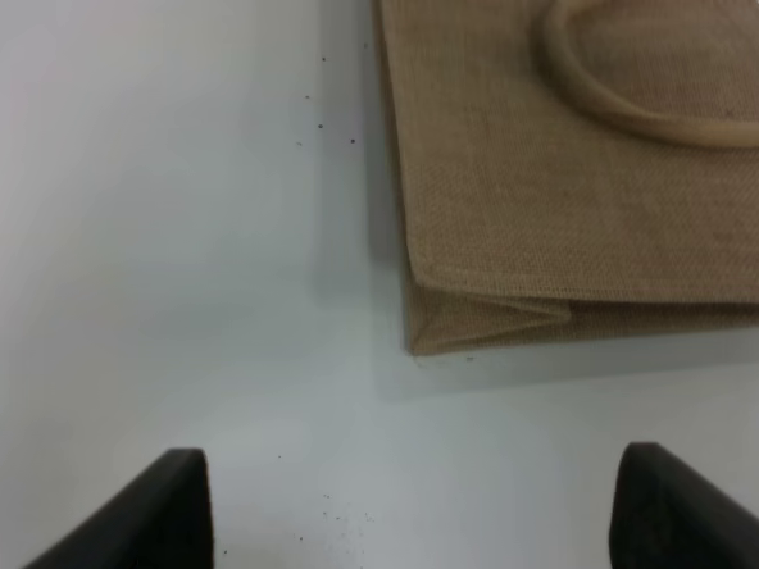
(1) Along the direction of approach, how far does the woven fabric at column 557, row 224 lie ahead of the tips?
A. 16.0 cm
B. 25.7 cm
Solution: B.
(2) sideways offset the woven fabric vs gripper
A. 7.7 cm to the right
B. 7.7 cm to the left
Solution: A.
